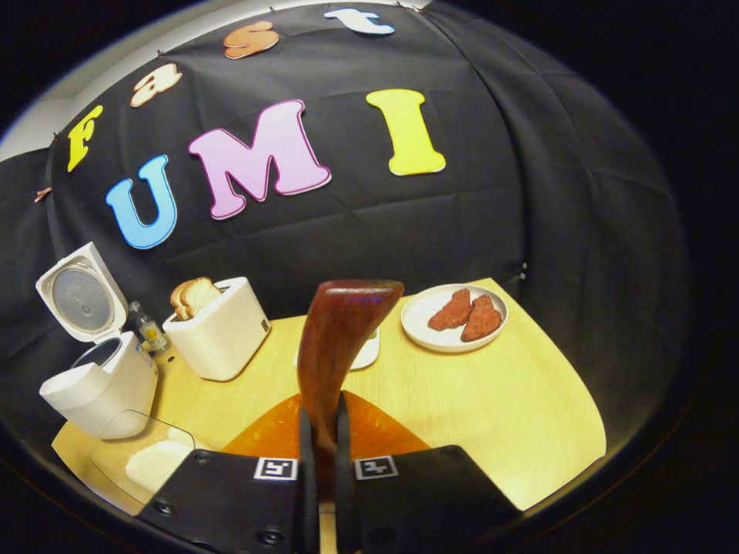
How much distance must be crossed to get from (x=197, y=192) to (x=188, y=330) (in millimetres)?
473

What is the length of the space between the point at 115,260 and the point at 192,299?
2.064 ft

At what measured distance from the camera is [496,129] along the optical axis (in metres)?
0.532

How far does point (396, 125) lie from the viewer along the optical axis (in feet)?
1.711

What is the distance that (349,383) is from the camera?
350 millimetres

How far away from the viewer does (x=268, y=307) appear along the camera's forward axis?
69.9cm

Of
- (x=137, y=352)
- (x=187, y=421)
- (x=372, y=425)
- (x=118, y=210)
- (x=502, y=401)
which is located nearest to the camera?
(x=372, y=425)

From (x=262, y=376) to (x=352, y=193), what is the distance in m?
0.517

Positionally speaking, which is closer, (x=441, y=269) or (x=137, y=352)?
(x=137, y=352)

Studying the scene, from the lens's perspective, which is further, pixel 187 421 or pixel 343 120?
pixel 343 120

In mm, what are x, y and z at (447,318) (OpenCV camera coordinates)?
(147, 84, 435)

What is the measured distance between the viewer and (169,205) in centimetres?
53.7

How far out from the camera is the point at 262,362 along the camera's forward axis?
43.3 centimetres

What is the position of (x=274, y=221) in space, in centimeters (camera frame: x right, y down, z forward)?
(-24.5, -16.7, 60.0)

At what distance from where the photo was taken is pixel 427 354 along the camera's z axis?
0.376m

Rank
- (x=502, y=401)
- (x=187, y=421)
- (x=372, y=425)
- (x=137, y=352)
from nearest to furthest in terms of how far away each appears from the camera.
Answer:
1. (x=372, y=425)
2. (x=502, y=401)
3. (x=187, y=421)
4. (x=137, y=352)

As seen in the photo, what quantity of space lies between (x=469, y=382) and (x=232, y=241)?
26.59 inches

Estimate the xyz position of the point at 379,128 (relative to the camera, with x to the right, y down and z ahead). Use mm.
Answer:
(48, -425, 524)

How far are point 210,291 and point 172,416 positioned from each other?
0.315 m

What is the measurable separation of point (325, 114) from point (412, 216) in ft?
1.255

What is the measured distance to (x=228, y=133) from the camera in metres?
0.481

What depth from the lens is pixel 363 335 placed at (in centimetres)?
8.7

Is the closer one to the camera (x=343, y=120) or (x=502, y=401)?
(x=502, y=401)
